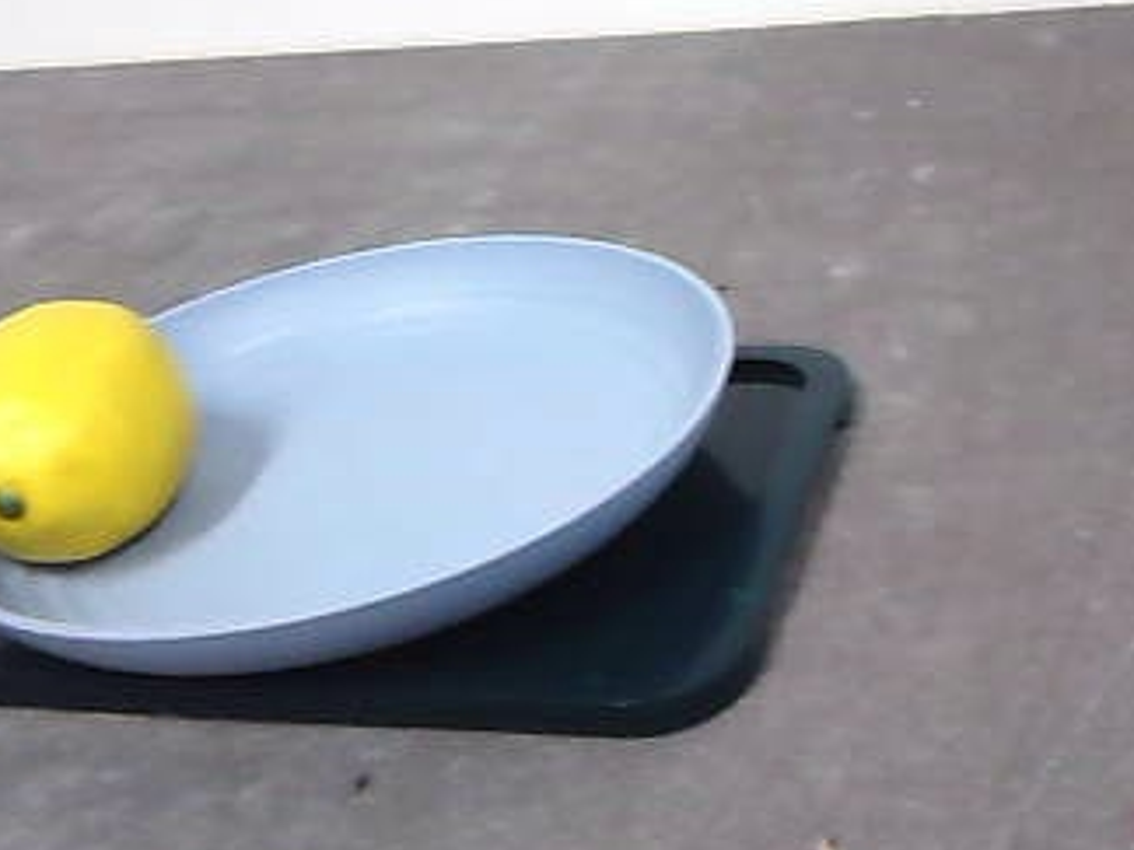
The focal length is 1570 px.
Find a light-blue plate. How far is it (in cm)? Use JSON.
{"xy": [435, 421], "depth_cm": 42.7}
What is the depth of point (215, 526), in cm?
39.8
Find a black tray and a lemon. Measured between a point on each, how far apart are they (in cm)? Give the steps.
Black tray: pixel (652, 631), depth ≈ 34.7 cm
Lemon: pixel (61, 421), depth ≈ 36.2 cm
Difference across the image ≈ 14.4 cm
Depth difference = 36.2 − 34.7 = 1.5 cm
Distance = √(difference across the image² + depth difference²) = √(14.4² + 1.5²) = 14.5 cm
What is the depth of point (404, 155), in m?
0.65
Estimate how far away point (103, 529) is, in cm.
37.5
